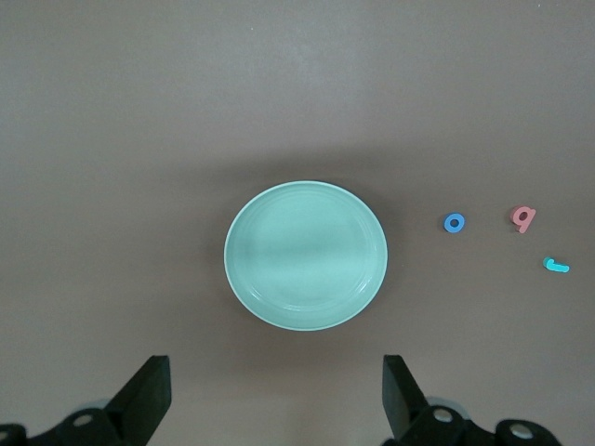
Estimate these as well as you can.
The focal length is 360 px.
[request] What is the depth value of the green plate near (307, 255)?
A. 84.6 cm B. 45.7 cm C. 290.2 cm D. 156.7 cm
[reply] B
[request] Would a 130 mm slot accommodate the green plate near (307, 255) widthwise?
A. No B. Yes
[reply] A
